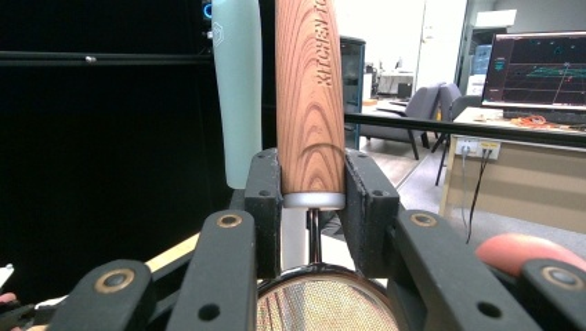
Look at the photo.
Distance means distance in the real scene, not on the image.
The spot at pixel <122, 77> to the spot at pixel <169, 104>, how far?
0.7 feet
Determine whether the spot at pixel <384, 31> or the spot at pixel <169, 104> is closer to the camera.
the spot at pixel <169, 104>
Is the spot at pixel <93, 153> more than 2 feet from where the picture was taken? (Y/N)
Y
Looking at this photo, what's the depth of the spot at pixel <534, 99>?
4.6 feet
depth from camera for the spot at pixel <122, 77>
3.5 feet
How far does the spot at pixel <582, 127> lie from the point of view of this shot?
4.1 feet
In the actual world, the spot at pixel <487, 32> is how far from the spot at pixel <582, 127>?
9.2 feet
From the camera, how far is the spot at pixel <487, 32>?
11.3 feet
